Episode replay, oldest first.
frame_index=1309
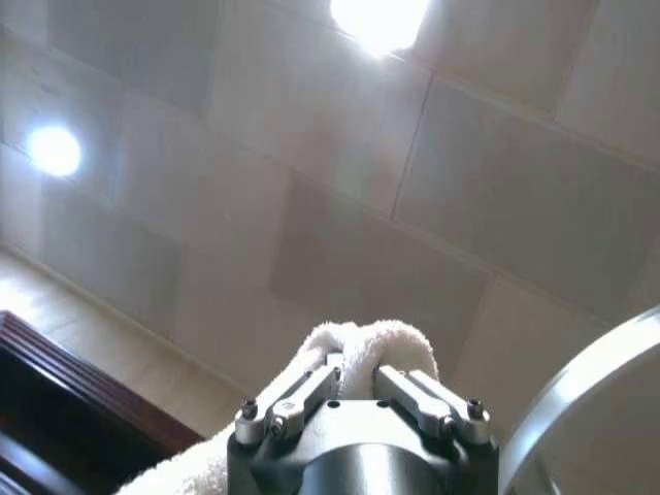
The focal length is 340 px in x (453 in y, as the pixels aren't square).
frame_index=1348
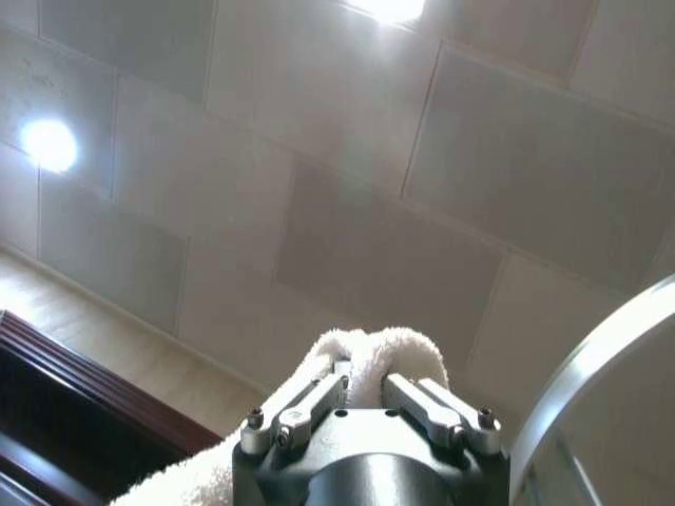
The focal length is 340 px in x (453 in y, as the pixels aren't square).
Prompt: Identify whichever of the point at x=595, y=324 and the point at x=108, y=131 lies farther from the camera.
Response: the point at x=108, y=131

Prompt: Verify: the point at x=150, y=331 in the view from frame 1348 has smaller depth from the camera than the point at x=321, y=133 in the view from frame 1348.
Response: no

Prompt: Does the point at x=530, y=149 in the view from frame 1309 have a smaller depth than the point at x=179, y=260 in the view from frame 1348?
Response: yes

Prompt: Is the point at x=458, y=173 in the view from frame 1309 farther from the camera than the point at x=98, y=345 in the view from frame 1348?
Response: no

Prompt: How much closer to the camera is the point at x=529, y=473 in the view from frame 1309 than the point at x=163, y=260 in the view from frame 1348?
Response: 21.0 inches

